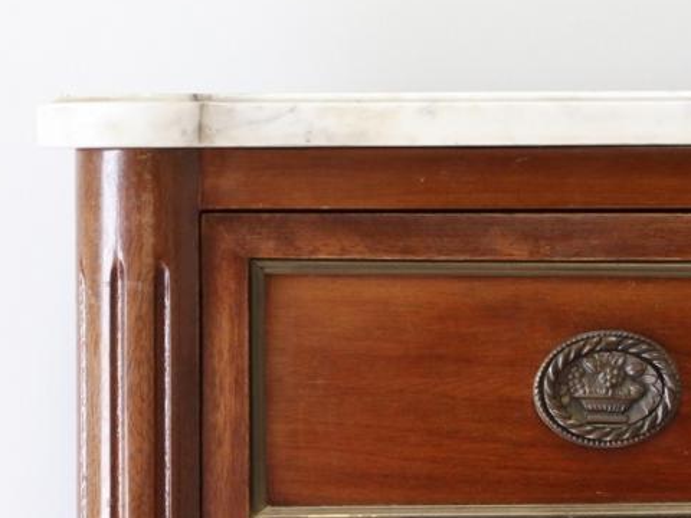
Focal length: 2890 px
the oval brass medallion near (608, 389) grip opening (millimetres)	54
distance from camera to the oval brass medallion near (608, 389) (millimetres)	1067
